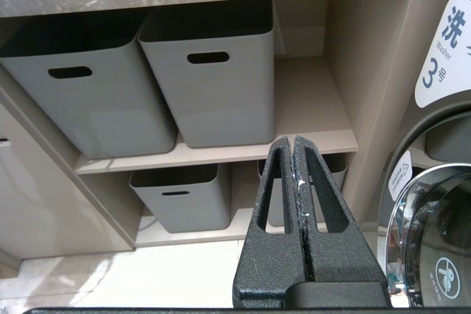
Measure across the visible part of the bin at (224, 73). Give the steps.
Actual size ≈ 22.9 cm
Edge pixels: (156, 78), (273, 70)
Apparent size = √((273 − 156)² + (78 − 70)²) = 117 px
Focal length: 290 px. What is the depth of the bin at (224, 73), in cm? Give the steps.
Depth = focal length × actual size / apparent size = 290 × 22.9 / 117 = 56.8 cm
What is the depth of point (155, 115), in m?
0.640
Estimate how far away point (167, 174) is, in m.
0.986
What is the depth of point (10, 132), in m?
0.589
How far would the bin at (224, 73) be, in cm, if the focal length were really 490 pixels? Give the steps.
Depth = focal length × actual size / apparent size = 490 × 22.9 / 117 = 95.9 cm
